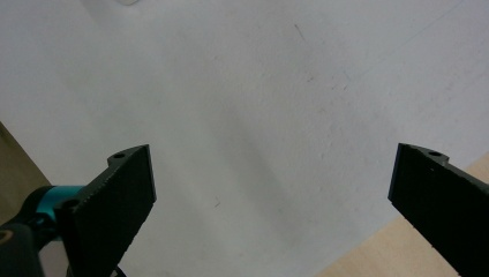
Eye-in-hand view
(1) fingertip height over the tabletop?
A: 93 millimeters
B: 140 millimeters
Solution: A
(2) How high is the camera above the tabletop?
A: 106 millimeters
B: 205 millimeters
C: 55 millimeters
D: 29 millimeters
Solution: B
